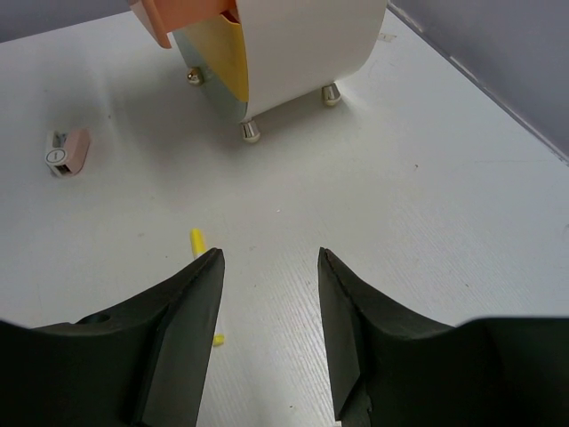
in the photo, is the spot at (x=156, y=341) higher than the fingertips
nope

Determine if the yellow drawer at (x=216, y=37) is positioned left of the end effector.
yep

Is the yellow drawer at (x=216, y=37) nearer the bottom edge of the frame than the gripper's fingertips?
nope

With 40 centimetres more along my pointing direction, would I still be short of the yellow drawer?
nope

